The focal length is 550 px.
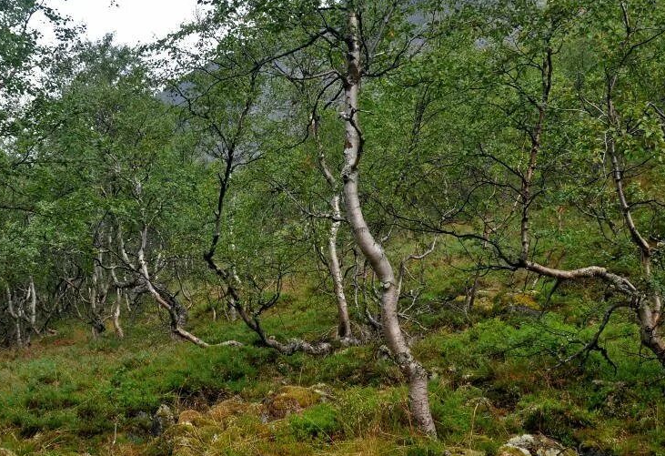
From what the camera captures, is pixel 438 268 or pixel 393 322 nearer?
pixel 393 322

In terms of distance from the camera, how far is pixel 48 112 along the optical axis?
14.4 meters

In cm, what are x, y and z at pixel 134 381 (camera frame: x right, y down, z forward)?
(-624, 484, 1650)

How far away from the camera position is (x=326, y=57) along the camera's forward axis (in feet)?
50.6

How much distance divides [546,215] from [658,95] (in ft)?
19.0

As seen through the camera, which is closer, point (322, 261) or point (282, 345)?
point (282, 345)

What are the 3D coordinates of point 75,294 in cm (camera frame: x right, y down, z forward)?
(-1599, 417, 3291)

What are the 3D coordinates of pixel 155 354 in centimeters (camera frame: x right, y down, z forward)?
(-678, 484, 2016)

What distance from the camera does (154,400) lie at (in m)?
14.9

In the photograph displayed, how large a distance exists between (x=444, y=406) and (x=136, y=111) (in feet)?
64.4

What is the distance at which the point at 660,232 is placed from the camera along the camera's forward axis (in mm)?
20804

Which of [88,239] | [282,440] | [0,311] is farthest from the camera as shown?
[0,311]

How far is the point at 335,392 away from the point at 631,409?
20.8ft

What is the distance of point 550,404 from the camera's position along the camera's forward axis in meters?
10.8

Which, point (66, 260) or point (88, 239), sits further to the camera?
point (66, 260)

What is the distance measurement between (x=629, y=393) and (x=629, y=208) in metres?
3.90

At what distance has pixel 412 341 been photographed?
1716 cm

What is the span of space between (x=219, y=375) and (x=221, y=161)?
6809mm

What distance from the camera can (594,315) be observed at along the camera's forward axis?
17524mm

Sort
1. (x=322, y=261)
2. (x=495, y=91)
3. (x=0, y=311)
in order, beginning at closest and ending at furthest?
(x=495, y=91), (x=322, y=261), (x=0, y=311)

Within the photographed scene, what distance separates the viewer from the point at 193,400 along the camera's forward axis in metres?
15.0

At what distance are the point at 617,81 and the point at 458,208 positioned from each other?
14.9 feet

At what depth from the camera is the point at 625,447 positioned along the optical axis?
9.39 m
